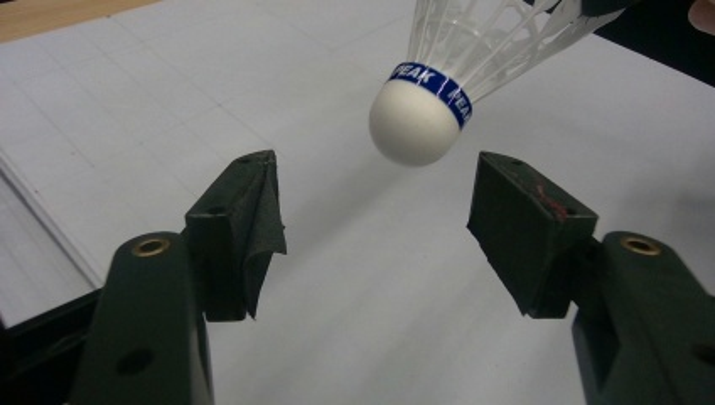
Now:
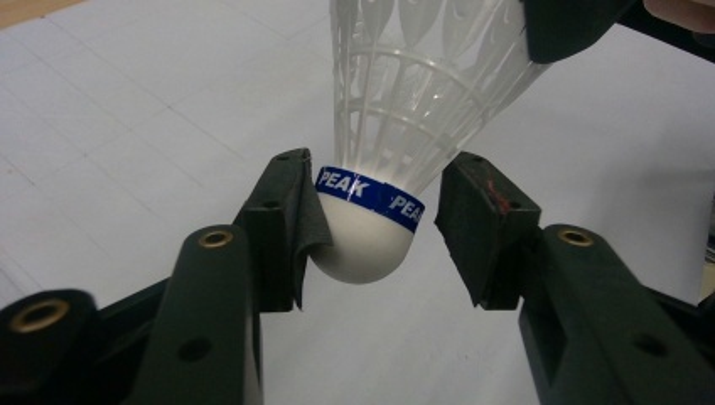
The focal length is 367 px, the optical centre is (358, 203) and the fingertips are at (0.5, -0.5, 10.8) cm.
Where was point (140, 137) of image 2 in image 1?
[191, 130]
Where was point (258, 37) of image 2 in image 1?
[304, 47]
